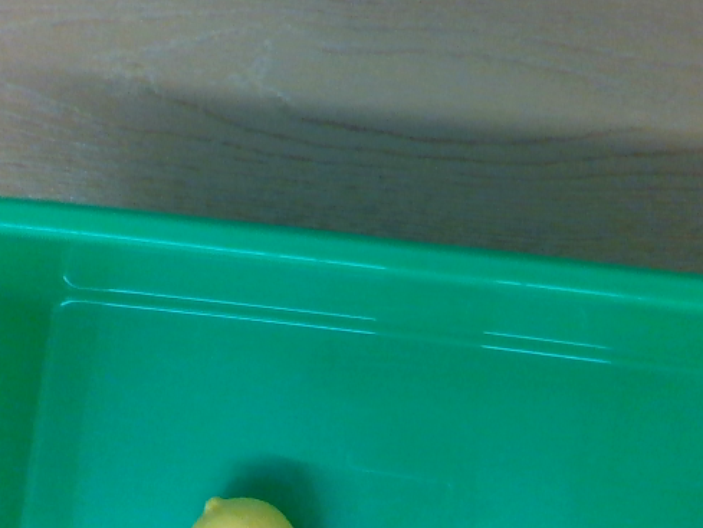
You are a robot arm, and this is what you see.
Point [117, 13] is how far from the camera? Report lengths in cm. 43.1 cm.
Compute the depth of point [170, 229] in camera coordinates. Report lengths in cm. 29.4 cm.
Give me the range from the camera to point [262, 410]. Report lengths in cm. 41.0 cm.
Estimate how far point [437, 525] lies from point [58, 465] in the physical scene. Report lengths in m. 0.179 m.
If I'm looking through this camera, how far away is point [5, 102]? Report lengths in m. 0.432 m.
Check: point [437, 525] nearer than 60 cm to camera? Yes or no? Yes.
